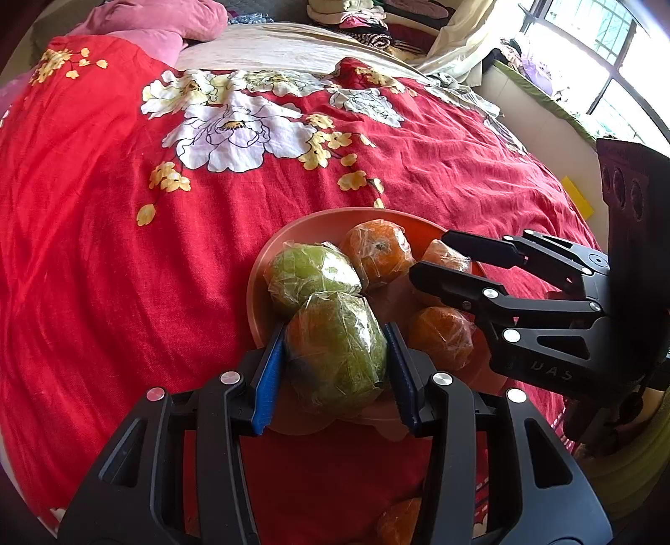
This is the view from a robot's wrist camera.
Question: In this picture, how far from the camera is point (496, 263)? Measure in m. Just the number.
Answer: 0.148

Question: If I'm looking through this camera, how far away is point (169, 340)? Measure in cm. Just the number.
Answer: 10.7

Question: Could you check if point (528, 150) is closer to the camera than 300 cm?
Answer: Yes.

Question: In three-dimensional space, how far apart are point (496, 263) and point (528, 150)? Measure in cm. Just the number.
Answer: 174.8

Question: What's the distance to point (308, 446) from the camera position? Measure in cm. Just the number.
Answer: 10.4

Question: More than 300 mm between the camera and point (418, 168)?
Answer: No.

